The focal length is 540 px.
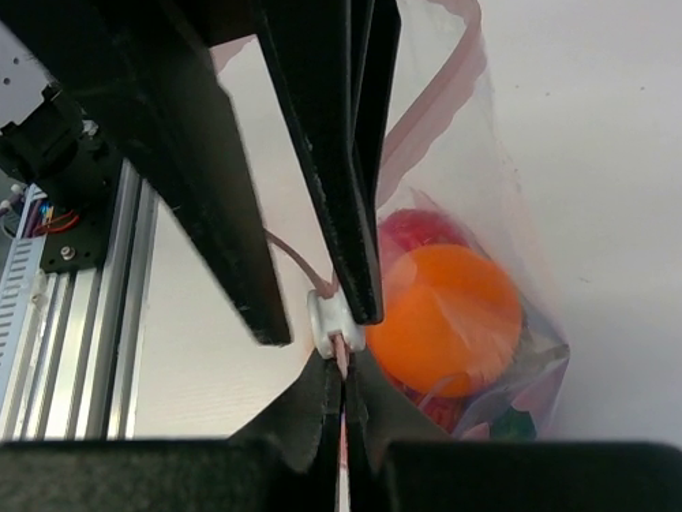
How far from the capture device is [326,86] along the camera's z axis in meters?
0.09

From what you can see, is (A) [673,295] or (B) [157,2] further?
(A) [673,295]

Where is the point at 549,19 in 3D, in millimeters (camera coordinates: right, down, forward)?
(238, -270, 613)

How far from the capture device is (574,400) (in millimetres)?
387

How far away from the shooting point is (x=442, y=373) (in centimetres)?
25.1

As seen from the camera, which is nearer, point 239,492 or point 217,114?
point 239,492

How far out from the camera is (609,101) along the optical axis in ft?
1.75

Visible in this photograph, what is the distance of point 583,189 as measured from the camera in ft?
1.58

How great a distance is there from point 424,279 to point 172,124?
0.629 feet

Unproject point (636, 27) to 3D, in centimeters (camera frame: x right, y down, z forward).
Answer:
(32.1, -24.8, 58.0)

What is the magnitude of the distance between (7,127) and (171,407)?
282 mm

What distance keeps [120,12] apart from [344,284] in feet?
0.21

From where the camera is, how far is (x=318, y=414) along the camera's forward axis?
0.09 m

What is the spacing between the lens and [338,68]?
0.289 feet

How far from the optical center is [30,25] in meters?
0.08

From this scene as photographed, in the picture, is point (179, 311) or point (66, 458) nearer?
point (66, 458)
